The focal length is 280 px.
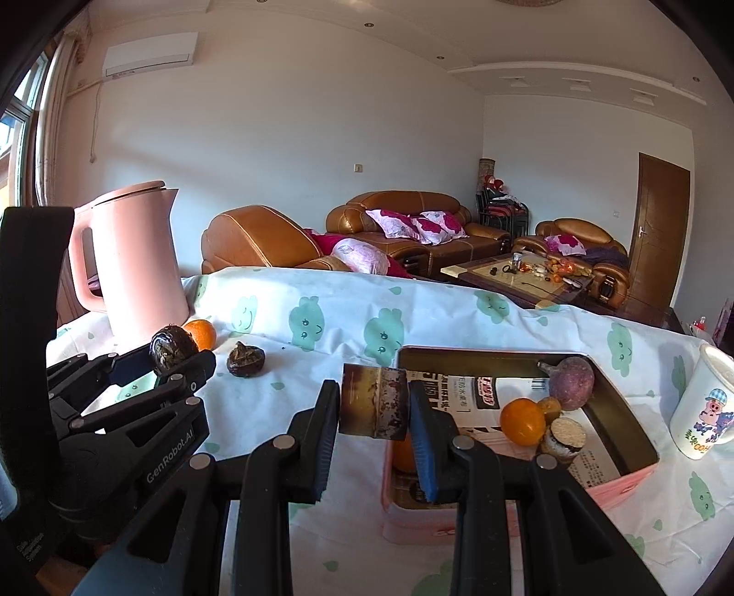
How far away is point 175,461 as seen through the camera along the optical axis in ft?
0.23

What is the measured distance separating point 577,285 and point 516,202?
2.52 meters

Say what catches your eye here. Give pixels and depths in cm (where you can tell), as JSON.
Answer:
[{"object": "pink tin box", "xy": [615, 486]}, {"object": "white cartoon mug", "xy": [704, 411]}, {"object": "purple passion fruit", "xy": [571, 383], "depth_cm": 19.4}]

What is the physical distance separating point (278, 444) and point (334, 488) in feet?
0.38

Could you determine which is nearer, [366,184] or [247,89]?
[247,89]

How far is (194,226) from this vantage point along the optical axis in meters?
1.85

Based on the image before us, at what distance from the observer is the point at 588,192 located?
2.80 meters

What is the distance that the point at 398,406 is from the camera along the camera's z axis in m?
0.11

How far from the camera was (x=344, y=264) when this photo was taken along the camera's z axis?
121.9 centimetres

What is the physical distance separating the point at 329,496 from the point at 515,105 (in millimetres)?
5088

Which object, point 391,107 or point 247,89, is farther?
point 391,107

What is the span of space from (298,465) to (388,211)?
8.577 feet

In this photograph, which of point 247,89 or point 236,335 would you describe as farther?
point 247,89

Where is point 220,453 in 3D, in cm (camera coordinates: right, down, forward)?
(-11.4, 10.5, 17.4)

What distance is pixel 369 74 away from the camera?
2.21 meters

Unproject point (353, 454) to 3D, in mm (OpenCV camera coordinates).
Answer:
(-13, 101, 187)

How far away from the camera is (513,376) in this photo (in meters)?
0.25

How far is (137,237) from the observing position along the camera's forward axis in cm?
25.7
